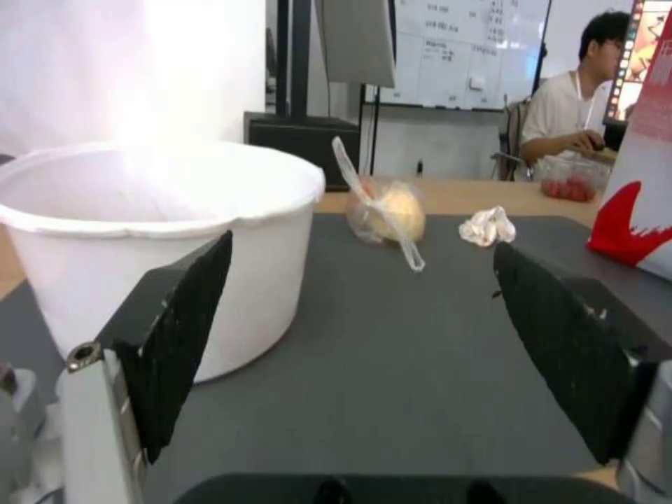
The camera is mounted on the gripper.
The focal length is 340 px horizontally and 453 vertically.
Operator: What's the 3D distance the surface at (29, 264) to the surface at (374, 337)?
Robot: 23.7 centimetres
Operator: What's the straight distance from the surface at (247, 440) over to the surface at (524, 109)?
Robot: 248.8 centimetres
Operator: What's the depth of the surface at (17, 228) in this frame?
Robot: 17.2 centimetres
